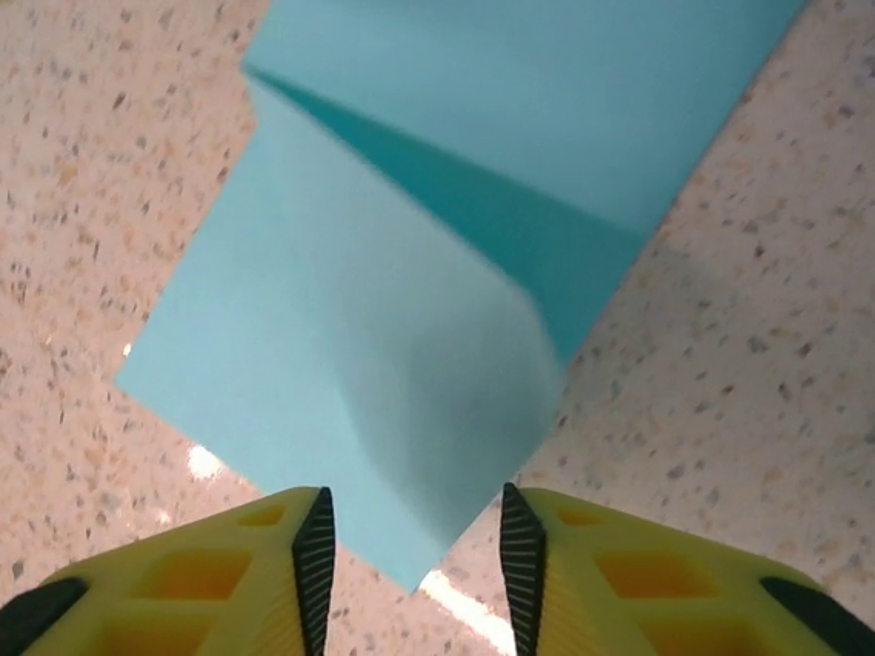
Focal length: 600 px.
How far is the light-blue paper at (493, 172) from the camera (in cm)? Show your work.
True size ≈ 10.7 cm
Edges: (258, 30), (633, 256)
Size in the image = √((633 − 258)² + (256 − 30)²) = 438 px
Depth = focal length × true size / size in the image = 600 × 10.7 / 438 = 14.7 cm
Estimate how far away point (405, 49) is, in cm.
14.5
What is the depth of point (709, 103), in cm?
13.5
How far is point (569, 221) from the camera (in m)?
0.141
